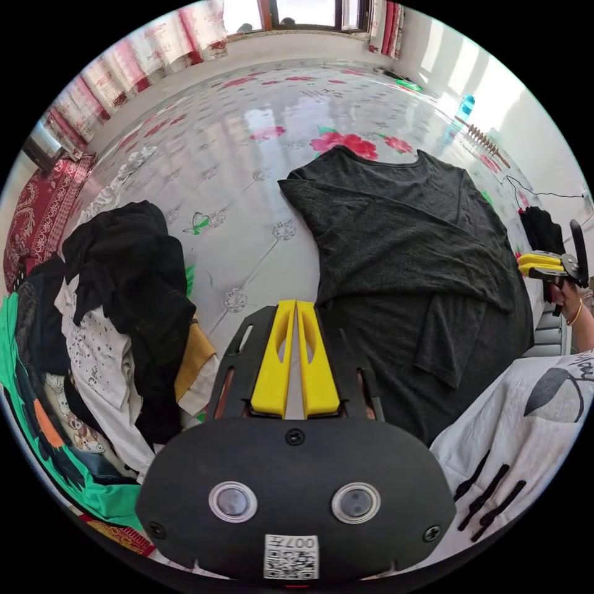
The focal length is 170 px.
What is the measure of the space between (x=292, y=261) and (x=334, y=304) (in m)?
0.08

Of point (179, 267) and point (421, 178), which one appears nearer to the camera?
point (179, 267)

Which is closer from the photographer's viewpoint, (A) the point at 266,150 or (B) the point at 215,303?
(B) the point at 215,303

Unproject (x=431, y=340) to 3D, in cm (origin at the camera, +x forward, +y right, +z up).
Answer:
(20.8, 19.5, -5.4)

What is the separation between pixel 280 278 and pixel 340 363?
0.581 feet

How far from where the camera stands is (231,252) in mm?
246

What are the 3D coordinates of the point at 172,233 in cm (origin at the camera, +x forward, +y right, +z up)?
(26.3, -23.9, 13.2)

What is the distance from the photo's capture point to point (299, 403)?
208mm

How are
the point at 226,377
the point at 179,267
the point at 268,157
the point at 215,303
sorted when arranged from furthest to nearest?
the point at 268,157 → the point at 215,303 → the point at 179,267 → the point at 226,377

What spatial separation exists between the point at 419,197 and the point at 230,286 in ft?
1.25

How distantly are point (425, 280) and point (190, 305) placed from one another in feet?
1.06

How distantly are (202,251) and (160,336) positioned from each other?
0.497 feet

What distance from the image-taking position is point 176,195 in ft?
0.92

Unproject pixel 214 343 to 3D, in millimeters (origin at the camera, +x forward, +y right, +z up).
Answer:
(224, -120, -57)

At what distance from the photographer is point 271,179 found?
27.1cm

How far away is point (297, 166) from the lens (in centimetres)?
27.6

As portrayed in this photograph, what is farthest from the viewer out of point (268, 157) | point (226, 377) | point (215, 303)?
point (268, 157)

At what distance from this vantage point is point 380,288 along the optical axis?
8.65 inches

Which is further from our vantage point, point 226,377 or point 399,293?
point 399,293

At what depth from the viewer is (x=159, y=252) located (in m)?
0.17

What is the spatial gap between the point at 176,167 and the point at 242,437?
0.56m

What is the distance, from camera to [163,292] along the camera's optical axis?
16.9cm

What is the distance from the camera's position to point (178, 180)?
28.9 centimetres
